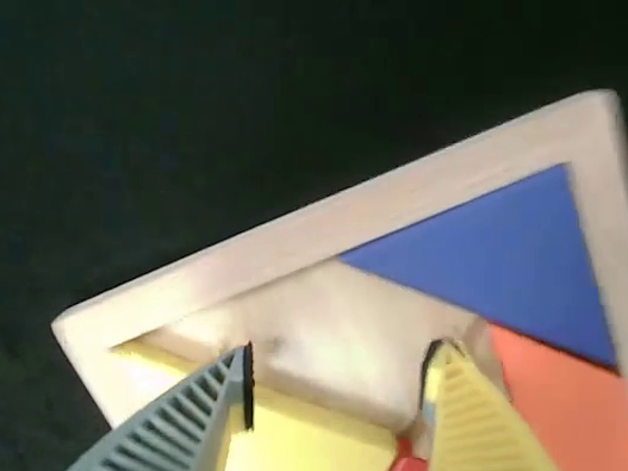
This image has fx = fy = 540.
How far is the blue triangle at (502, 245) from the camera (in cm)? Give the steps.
Physical size ~ 3.3 cm
Opposite edges: (476, 312), (530, 175)
Apparent size = sqrt((530 - 476)**2 + (312 - 175)**2) = 147 px
Distance from the camera = focal length * physical size / apparent size = 540 * 3.3 / 147 = 12.1 cm
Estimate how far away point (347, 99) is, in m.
0.11
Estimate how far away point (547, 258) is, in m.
0.12
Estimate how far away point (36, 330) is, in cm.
13.1
